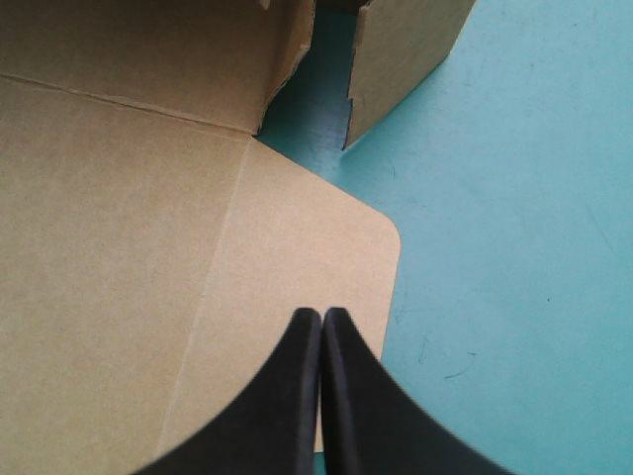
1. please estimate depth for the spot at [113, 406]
Roughly 248 mm
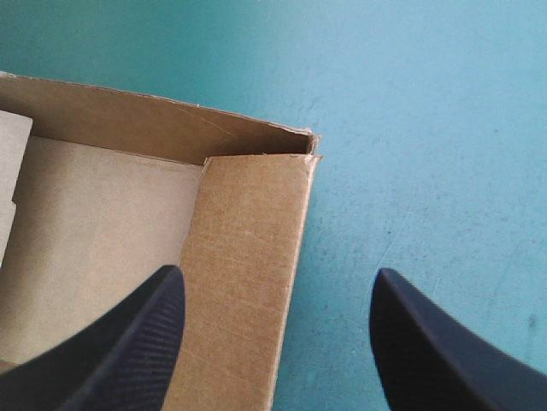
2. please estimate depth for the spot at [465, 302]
Roughly 315 mm
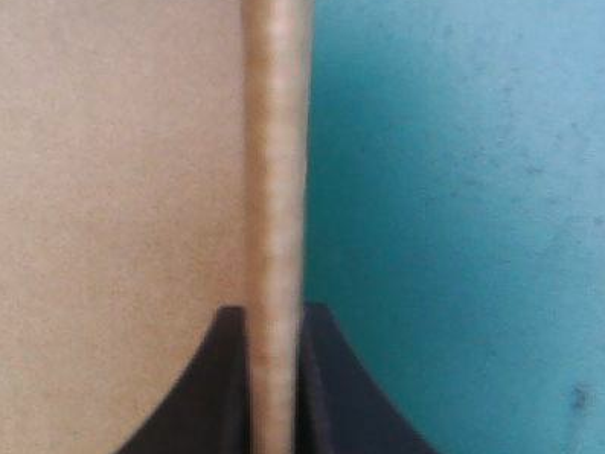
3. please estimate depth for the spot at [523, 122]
Roughly 259 mm
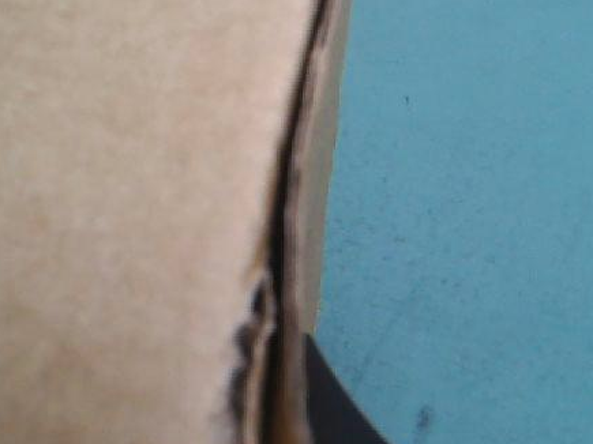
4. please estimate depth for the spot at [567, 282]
Roughly 303 mm
